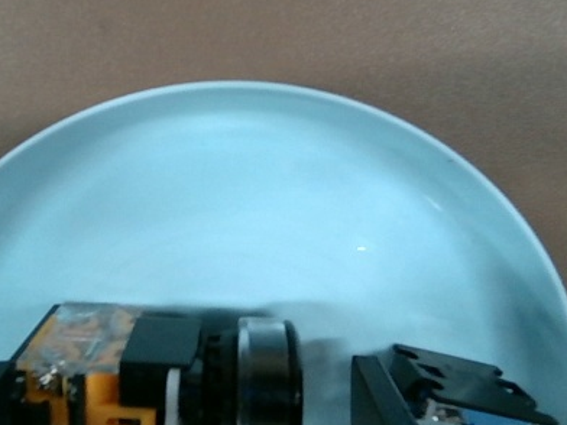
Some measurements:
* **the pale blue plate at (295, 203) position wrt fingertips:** 3.0 cm right, 5.1 cm up, 0.8 cm back.
